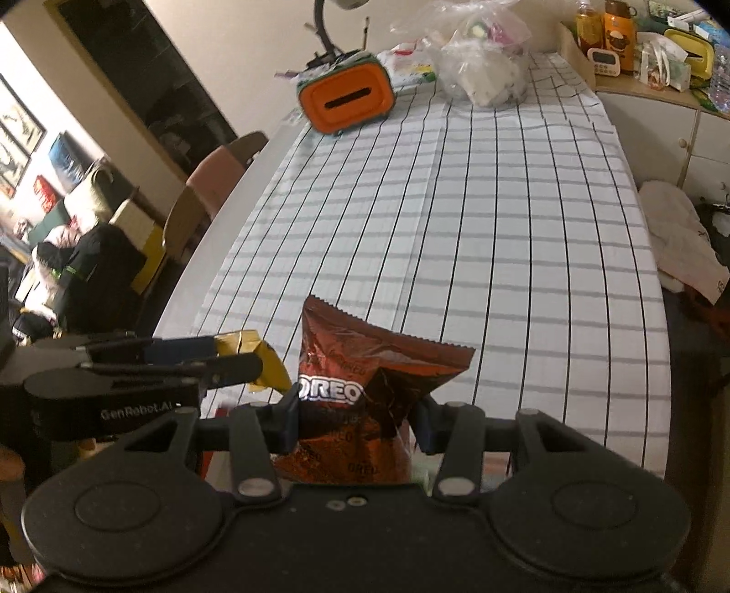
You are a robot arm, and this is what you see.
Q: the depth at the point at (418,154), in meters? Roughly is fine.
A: About 0.54 m.
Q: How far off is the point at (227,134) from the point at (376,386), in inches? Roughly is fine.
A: Approximately 137 in.
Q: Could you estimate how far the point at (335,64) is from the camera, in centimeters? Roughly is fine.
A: 55 cm, roughly.
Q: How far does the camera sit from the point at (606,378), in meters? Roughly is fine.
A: Looks like 0.27 m.
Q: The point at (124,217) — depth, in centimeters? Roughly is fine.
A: Roughly 157 cm.
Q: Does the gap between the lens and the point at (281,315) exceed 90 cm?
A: no
